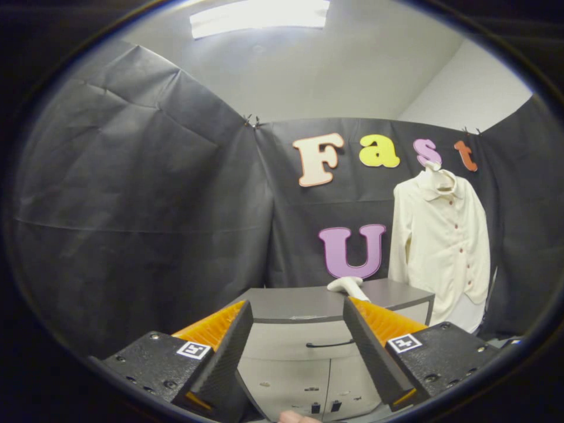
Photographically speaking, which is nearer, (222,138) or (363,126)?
(222,138)

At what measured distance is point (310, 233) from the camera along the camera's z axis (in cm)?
90.2

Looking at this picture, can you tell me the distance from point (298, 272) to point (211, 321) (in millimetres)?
807

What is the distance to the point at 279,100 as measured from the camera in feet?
6.714

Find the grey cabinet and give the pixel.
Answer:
(295, 305)

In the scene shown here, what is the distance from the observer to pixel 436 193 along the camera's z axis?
19.53 inches

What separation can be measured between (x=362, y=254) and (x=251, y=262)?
514 mm

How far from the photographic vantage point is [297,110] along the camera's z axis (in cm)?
221.7

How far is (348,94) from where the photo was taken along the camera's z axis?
193.4cm

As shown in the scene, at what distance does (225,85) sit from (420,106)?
255.6 cm

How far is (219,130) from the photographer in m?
0.710

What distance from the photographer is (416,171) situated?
86.6 cm

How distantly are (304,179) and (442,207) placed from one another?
652 millimetres

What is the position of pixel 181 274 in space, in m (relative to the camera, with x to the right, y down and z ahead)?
(-0.300, 0.206, 0.486)

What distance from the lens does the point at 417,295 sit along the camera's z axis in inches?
13.20

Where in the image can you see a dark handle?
[330, 344]

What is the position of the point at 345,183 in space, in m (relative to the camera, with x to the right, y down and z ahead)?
(0.311, -0.162, 0.911)

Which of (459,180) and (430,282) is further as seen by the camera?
(459,180)

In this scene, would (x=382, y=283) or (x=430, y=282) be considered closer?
(x=430, y=282)
